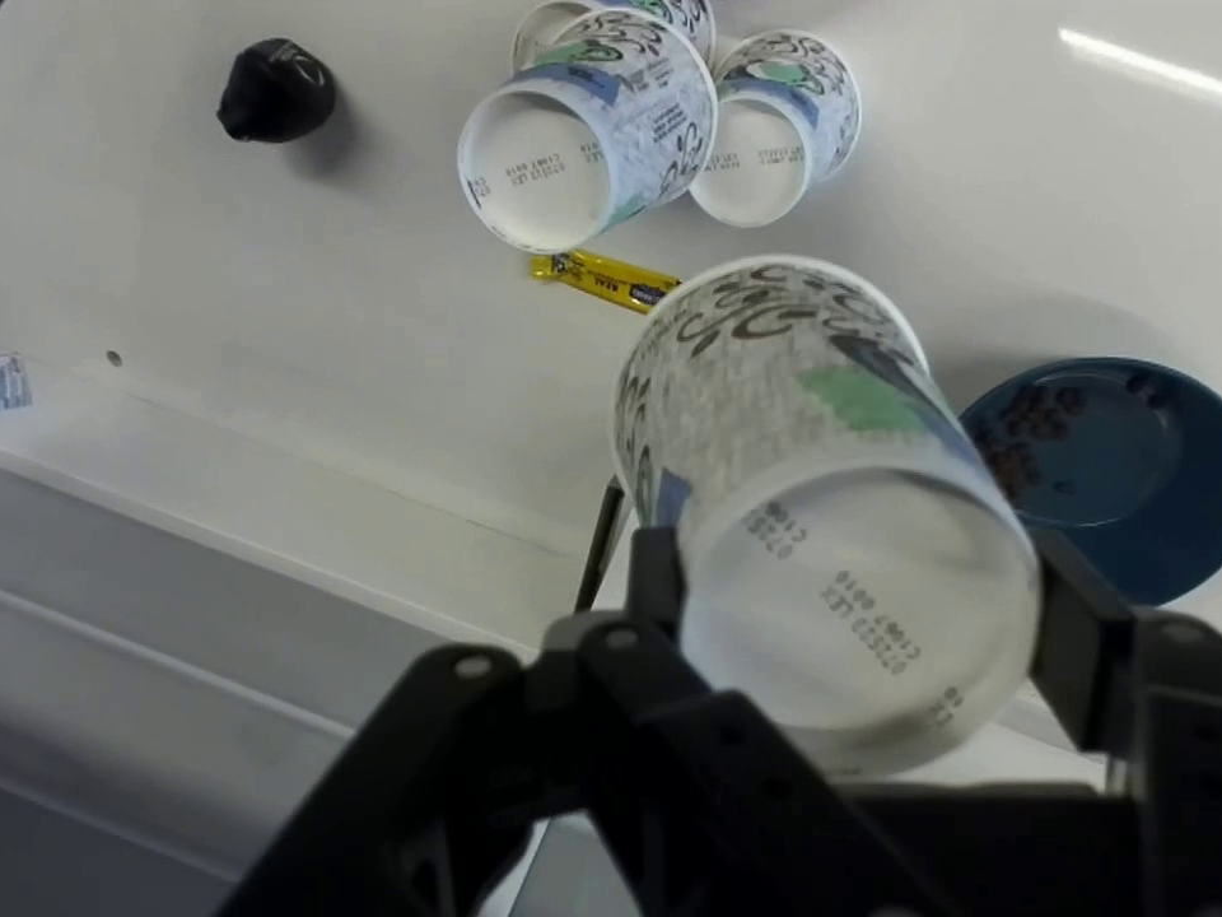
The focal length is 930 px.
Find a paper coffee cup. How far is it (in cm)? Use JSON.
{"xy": [587, 138], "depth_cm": 33.3}
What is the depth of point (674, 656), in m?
0.12
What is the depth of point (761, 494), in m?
0.15
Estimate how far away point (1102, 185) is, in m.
0.51
